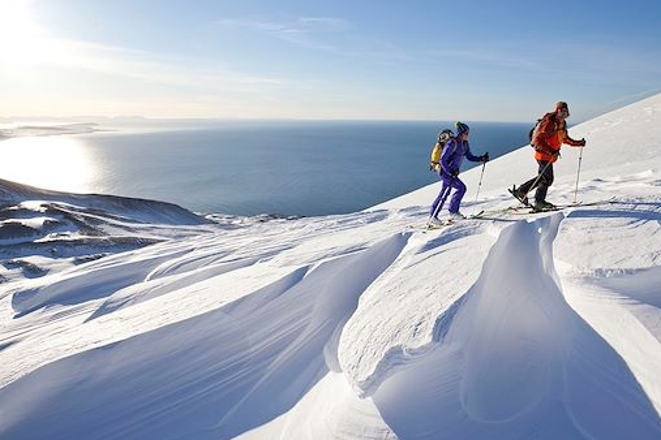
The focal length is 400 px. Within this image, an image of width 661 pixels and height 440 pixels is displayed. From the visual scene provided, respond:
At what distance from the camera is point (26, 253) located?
4147 cm

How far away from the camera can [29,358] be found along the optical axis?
5.48 meters

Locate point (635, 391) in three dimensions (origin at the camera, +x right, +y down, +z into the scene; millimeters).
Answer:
(2329, 1310, 2831)

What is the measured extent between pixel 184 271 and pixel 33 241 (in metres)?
45.2

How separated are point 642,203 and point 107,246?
47.1 m

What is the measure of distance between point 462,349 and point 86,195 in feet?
290

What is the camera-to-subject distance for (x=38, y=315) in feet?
30.3

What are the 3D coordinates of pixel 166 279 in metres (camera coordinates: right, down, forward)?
(-3.38, 1.24, 8.57)

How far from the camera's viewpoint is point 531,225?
6.18 metres

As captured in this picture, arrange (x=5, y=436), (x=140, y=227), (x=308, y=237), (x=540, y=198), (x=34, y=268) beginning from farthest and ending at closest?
(x=140, y=227) > (x=34, y=268) > (x=308, y=237) > (x=540, y=198) > (x=5, y=436)

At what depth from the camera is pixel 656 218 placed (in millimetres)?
5438

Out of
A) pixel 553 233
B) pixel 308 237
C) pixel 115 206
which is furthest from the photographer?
pixel 115 206

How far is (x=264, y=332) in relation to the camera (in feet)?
17.3

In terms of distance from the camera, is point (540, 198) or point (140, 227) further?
point (140, 227)

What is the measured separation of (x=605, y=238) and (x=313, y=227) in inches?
420

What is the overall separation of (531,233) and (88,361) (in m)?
6.25

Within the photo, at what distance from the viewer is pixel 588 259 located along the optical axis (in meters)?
4.12

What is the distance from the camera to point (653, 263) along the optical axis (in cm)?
366

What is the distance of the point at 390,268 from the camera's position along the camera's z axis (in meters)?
6.05

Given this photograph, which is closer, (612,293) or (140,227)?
(612,293)

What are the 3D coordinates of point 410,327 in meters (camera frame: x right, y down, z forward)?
(0.77, 1.03, 3.73)

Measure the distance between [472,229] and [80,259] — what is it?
39.4 m

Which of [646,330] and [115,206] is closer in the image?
[646,330]
